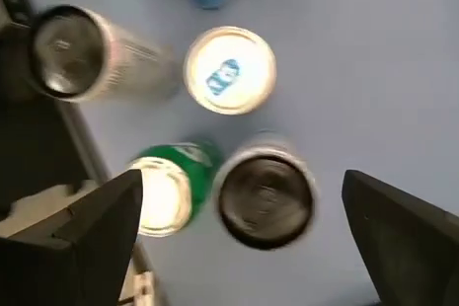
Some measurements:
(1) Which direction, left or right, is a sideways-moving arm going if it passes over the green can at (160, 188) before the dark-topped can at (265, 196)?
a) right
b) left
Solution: a
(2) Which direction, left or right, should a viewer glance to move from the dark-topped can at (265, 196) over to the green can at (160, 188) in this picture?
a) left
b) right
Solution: a
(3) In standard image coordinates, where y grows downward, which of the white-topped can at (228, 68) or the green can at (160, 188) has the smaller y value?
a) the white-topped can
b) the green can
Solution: a
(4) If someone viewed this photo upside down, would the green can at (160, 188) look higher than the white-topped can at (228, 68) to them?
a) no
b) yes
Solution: b
